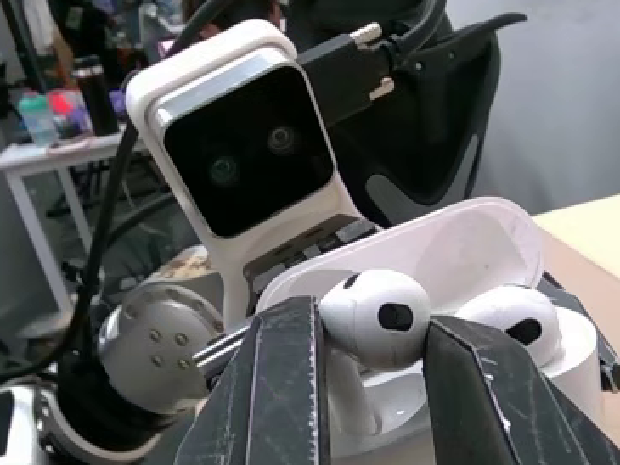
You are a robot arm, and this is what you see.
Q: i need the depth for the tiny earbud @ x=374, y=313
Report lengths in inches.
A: roughly 3.7 inches
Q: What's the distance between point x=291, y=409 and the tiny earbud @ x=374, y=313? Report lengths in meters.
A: roughly 0.031 meters
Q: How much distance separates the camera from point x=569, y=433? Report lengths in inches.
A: roughly 2.6 inches
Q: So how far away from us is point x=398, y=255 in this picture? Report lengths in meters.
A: roughly 0.164 meters
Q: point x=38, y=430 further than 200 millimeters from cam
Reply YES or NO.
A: YES
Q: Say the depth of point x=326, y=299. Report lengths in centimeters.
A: roughly 10.1 centimeters
